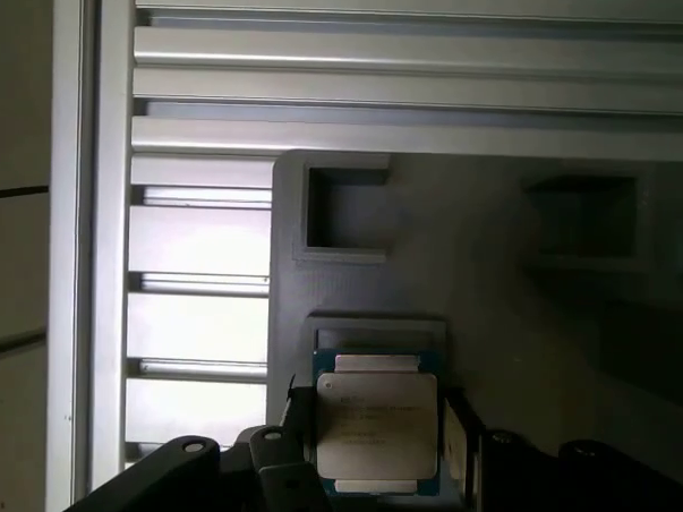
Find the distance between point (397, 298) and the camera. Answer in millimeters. 194 mm
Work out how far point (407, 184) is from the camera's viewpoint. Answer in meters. 0.195 m
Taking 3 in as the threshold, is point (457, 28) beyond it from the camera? Yes
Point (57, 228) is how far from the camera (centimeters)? 20.2 cm
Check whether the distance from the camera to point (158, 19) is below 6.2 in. No
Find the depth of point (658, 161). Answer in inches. 7.6 in
